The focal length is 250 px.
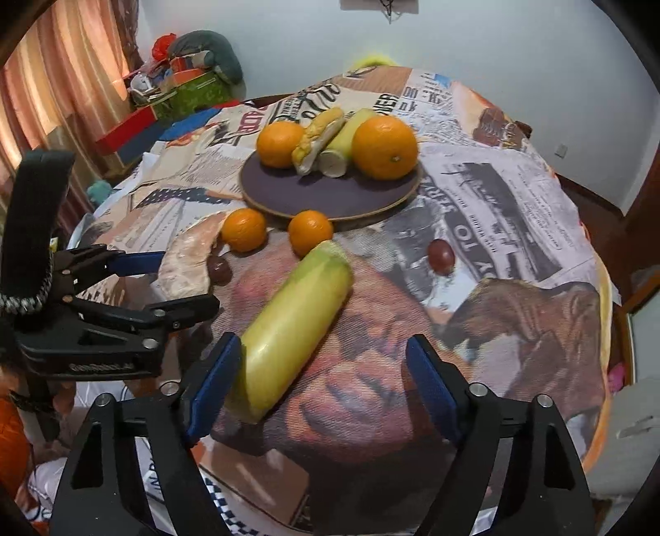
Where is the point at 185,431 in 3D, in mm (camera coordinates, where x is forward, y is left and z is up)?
(57, 41, -47)

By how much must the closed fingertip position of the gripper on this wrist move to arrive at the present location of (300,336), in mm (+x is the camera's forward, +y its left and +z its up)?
(0, 12, 4)

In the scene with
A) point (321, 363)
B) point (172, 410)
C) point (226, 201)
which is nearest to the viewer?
point (172, 410)

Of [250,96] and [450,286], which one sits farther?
[250,96]

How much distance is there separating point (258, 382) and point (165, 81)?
1.768 m

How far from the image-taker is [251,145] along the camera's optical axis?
314 millimetres

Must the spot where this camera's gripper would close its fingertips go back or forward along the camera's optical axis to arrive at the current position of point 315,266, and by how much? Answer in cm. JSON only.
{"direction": "forward", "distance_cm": 2.1}

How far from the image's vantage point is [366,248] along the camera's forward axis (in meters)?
0.194

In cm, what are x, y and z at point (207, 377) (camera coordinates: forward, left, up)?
(7.8, 4.0, -3.6)

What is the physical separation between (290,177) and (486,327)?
0.237 meters

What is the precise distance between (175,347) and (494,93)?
1.683m

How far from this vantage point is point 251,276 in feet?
0.608

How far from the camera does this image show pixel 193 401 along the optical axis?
0.066m

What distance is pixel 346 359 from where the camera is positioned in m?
0.137

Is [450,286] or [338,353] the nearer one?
[338,353]

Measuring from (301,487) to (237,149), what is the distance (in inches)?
14.63

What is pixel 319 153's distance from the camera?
24.1cm

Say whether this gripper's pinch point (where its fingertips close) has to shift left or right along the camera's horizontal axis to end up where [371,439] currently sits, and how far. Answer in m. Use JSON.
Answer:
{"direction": "right", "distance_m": 0.024}

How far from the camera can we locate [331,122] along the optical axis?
23.3 centimetres

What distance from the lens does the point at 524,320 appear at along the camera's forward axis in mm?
151

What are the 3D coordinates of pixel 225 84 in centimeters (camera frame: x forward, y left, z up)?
(129.2, 66.0, 129.0)

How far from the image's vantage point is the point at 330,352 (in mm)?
141

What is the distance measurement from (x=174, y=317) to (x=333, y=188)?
0.625 feet

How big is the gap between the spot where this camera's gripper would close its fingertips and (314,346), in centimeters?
0.9

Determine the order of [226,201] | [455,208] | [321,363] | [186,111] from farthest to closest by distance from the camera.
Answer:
[186,111] > [226,201] > [455,208] > [321,363]

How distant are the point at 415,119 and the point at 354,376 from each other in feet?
1.444

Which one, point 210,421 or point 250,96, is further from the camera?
point 250,96
